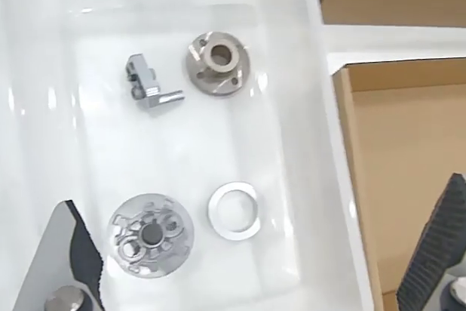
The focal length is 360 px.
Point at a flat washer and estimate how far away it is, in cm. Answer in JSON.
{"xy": [235, 210], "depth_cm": 31.8}
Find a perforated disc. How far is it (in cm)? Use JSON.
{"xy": [151, 235], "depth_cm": 24.9}
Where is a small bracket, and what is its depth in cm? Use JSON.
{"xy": [148, 84], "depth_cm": 28.7}
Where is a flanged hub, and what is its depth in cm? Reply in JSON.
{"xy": [214, 64], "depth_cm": 30.1}
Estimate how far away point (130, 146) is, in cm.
29.8
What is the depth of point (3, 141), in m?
0.271
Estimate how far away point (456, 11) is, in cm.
36.2
